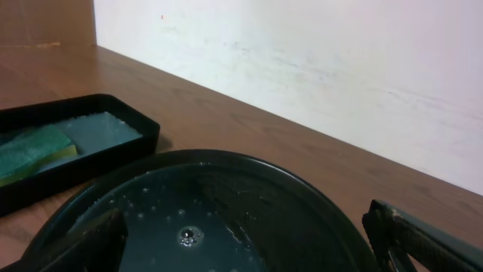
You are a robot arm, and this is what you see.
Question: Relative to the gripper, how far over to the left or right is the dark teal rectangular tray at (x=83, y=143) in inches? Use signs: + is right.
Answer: -10.0

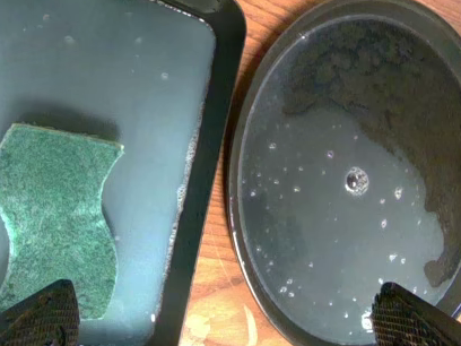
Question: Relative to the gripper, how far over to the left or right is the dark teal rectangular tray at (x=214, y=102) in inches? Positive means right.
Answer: -0.4

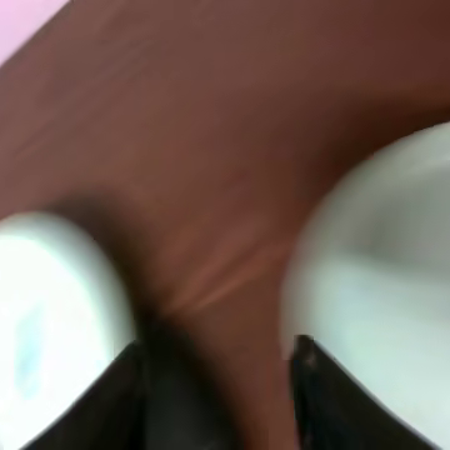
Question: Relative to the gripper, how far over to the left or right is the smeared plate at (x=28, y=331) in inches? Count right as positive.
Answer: -5.4

